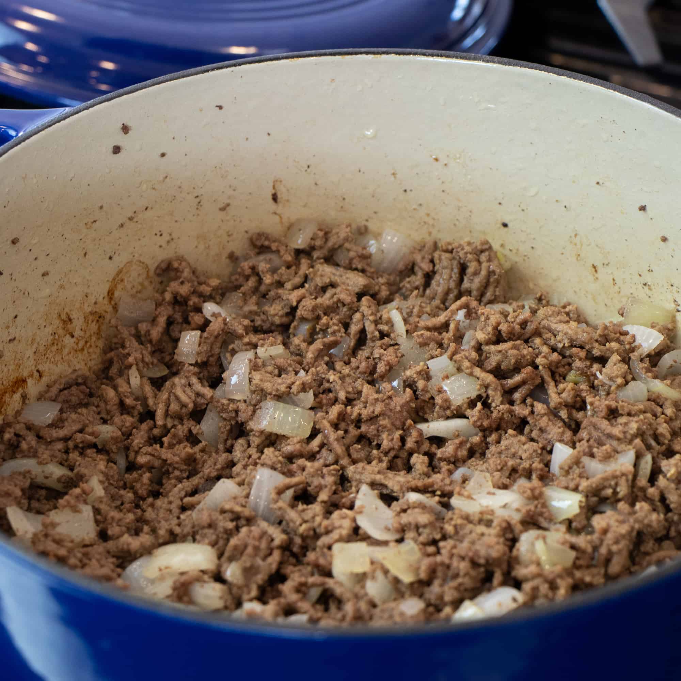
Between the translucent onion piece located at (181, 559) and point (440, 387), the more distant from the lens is point (440, 387).
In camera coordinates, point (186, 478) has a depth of 44.3 cm.
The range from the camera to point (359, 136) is 50.2 cm.
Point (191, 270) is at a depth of 51.0 cm.
